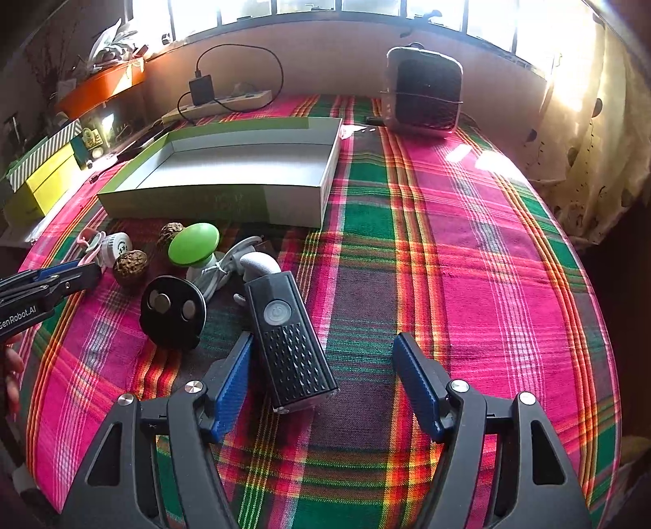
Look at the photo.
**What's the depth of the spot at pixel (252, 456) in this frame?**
8.8 cm

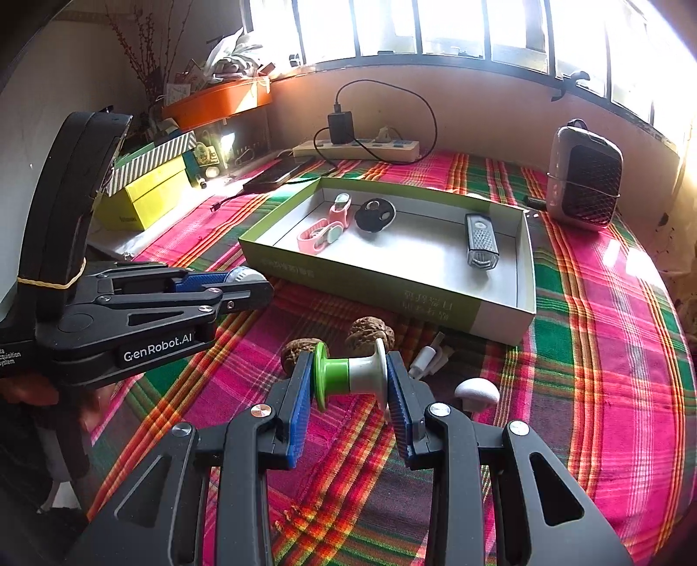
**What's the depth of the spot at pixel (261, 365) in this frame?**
17.4 cm

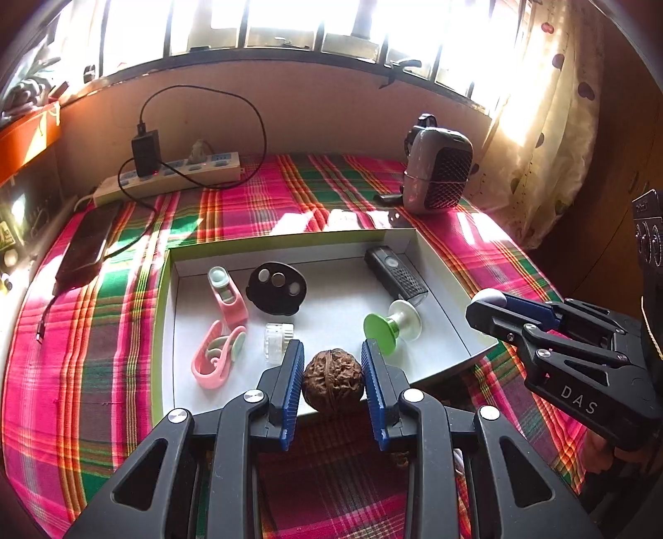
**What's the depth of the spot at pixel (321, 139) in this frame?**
46.4 cm

